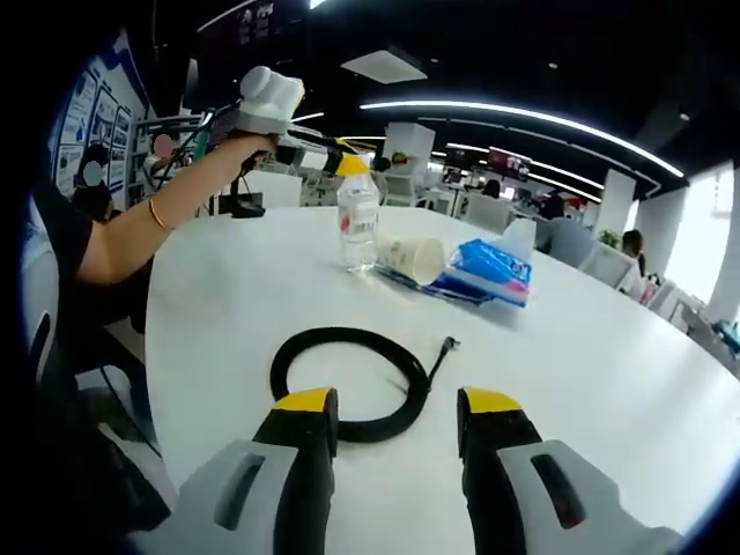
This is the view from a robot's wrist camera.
Could you estimate how far the plastic bottle at (x=359, y=197) is from the camera, in centimetres? Say it as you would aloud. -> Thirty-one centimetres
gripper aperture needed for the plastic bottle at (x=359, y=197), in centimetres? Say it as you would aloud. -> Five centimetres
I need the width of the paper cup. Answer in centimetres. Say it as you would aloud. -> Six centimetres
